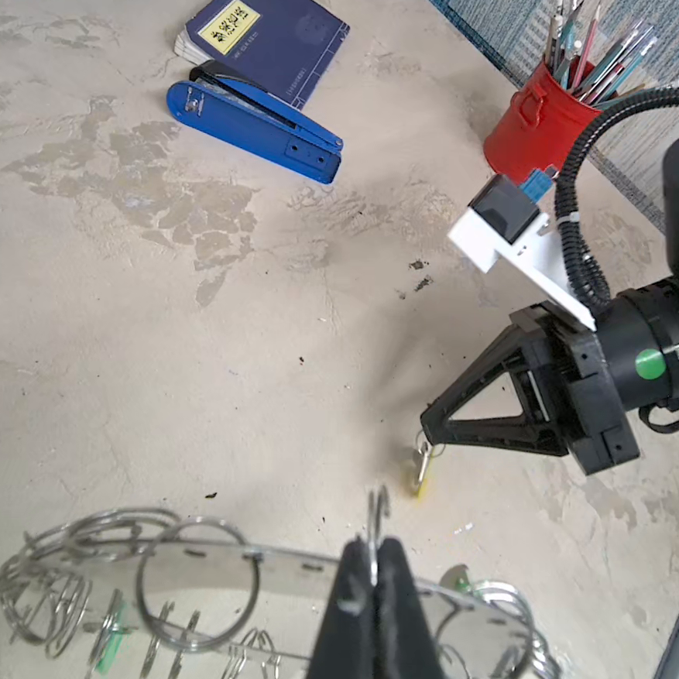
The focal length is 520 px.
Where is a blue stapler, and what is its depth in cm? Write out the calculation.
Location: (216, 101)
Opposite edges: (176, 82), (340, 153)
Size in the image = √((340 − 176)² + (153 − 82)²) = 179 px
Actual size ≈ 14.6 cm
Distance = focal length × actual size / size in the image = 520 × 14.6 / 179 = 42.4 cm
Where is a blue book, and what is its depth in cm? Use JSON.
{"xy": [262, 30], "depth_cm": 55.2}
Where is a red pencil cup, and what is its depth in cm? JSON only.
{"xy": [531, 139], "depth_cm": 55.3}
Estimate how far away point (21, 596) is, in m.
0.249
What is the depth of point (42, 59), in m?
0.437
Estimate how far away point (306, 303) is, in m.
0.400
